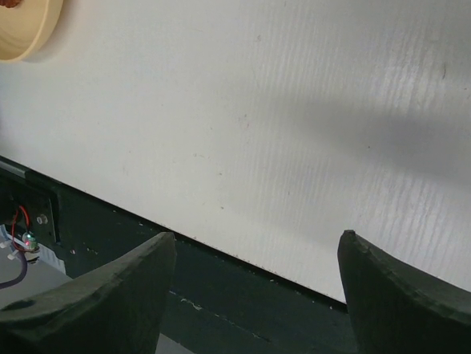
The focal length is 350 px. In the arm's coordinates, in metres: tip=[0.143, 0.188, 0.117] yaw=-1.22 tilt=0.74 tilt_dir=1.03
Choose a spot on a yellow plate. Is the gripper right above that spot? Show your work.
Yellow plate: at (8, 32)
Spot straight below the gripper: (334, 179)
Error right in the image ≈ -0.351 m
Error up in the image ≈ 0.110 m
Image right, in the arm's axes = (cos(yaw), sin(yaw)) = (cos(-1.22), sin(-1.22)) = (0.344, -0.939)
Image up, in the arm's axes = (-sin(yaw), cos(yaw)) = (0.939, 0.344)
Move = error right · image right + error up · image up = -0.351 · (0.344, -0.939) + 0.110 · (0.939, 0.344) = (-0.017, 0.367) m
Goal = tip + move = (0.143, 0.188) + (-0.017, 0.367) = (0.126, 0.555) m
Distance to move = √((-0.017)² + 0.367²) = 0.367 m
Lined up (within 0.02 m)? 0.367 ≥ 0.02, so no
